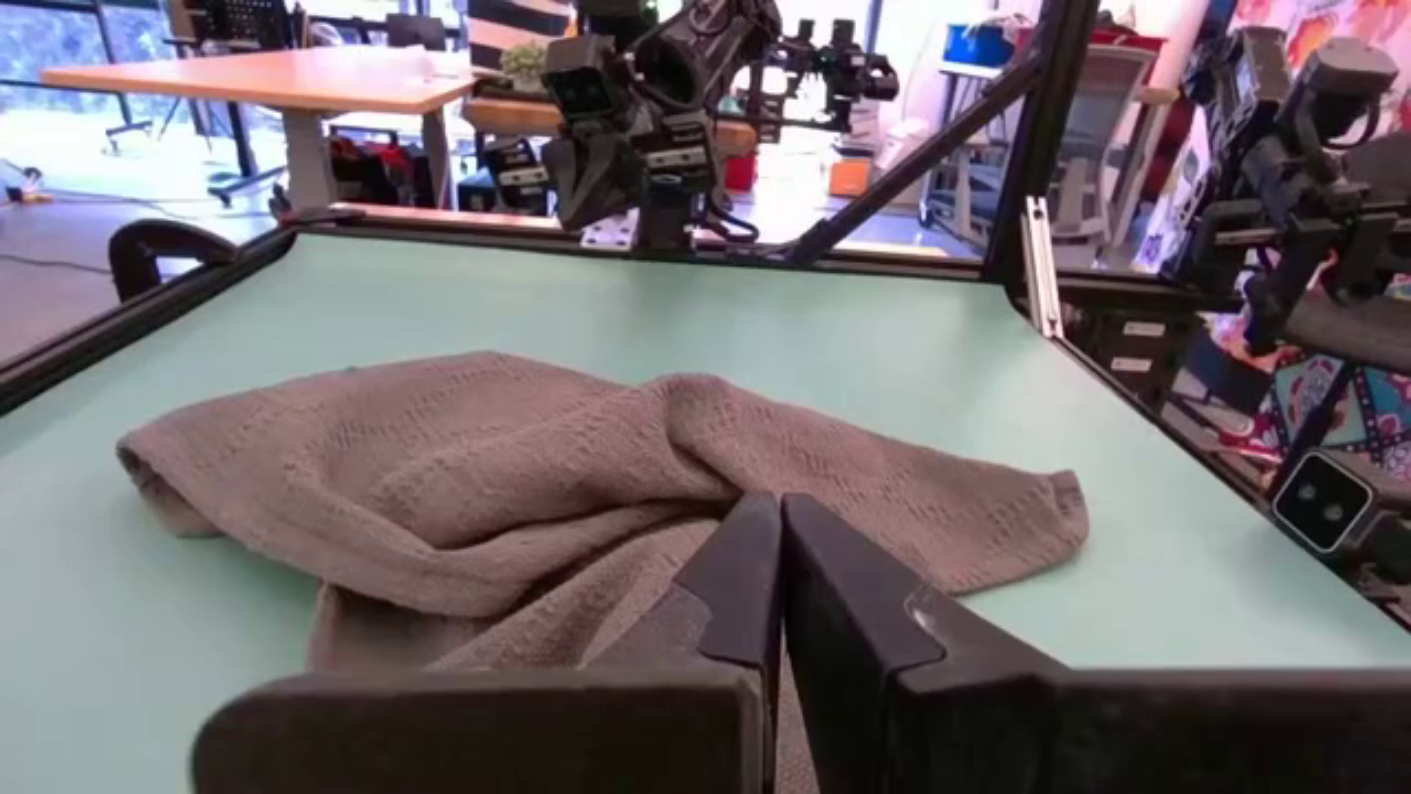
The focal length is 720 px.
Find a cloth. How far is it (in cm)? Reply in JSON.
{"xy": [497, 492], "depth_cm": 31.5}
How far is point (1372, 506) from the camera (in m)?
0.366
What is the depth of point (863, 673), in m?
0.066
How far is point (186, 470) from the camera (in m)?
0.312
